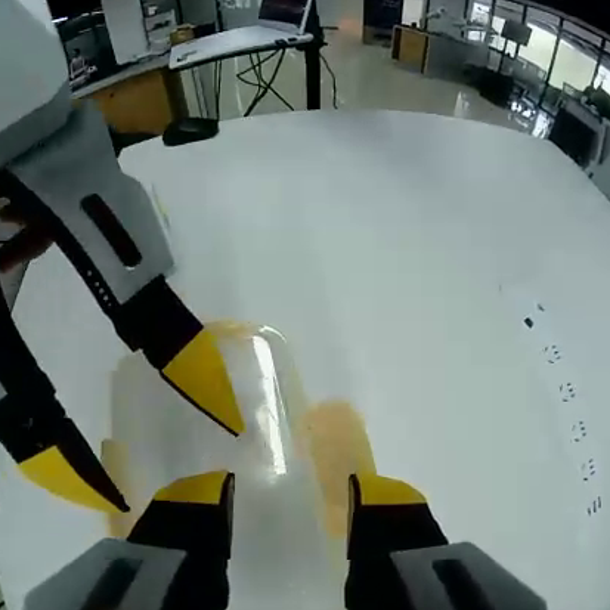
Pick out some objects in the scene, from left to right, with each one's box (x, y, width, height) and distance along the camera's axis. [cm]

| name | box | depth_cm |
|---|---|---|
| wooden cabinet | [84, 66, 102, 68] | 128.4 |
| black computer mouse | [162, 117, 57, 29] | 42.8 |

